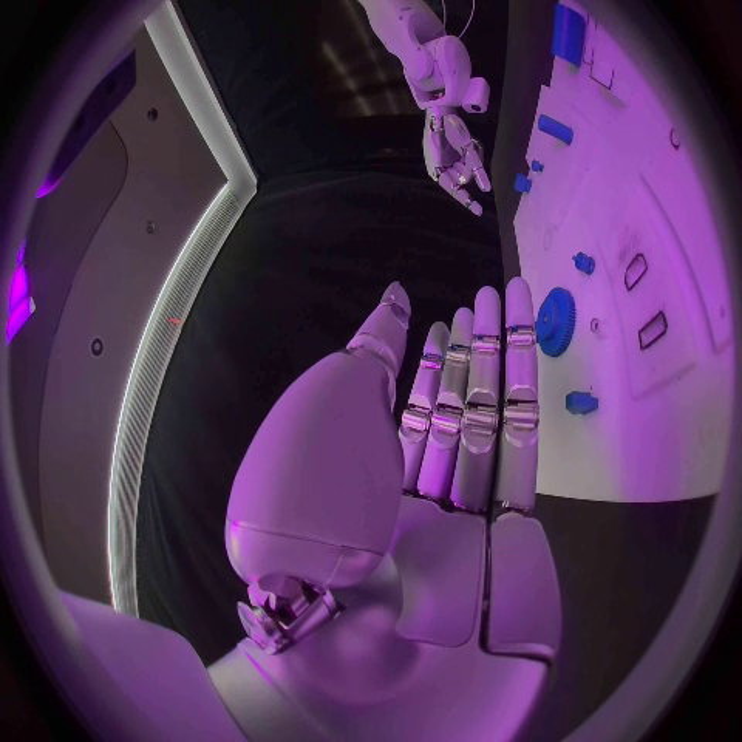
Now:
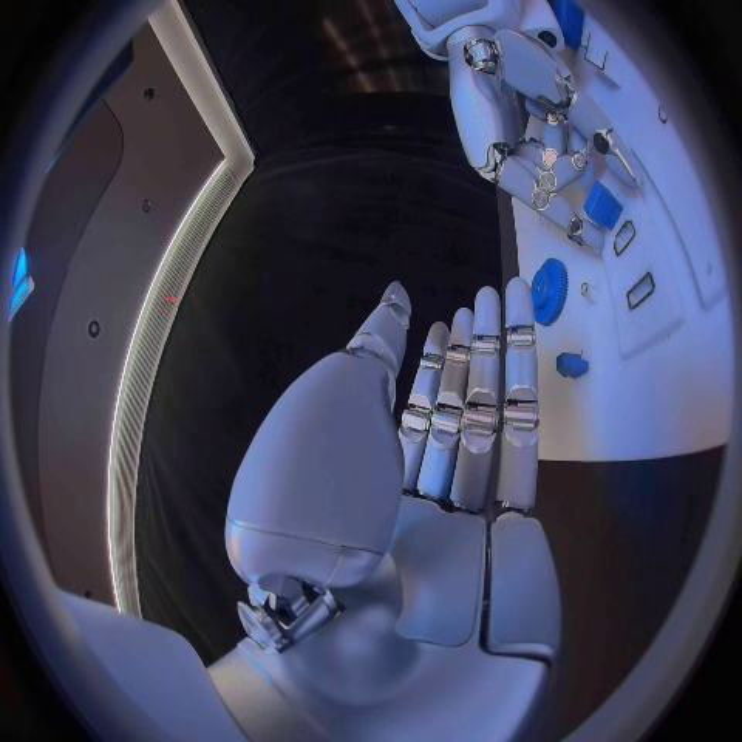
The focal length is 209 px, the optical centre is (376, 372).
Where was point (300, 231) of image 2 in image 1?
[301, 255]
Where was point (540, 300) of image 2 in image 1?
[547, 331]
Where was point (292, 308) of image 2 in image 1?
[294, 334]
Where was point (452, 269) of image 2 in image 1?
[454, 293]
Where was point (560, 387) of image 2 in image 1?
[569, 425]
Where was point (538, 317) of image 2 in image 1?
[545, 346]
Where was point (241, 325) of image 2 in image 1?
[243, 349]
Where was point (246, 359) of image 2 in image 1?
[247, 384]
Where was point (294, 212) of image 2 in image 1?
[295, 236]
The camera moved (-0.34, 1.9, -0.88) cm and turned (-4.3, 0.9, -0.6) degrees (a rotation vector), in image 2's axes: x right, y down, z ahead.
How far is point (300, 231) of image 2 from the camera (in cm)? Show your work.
Same point in image 1: (301, 255)
Lens distortion: too large to triangulate
Estimated depth: about 76.8 cm
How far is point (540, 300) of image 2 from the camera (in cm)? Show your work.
Same point in image 1: (547, 331)
Lens distortion: too large to triangulate
Estimated depth: about 18.9 cm
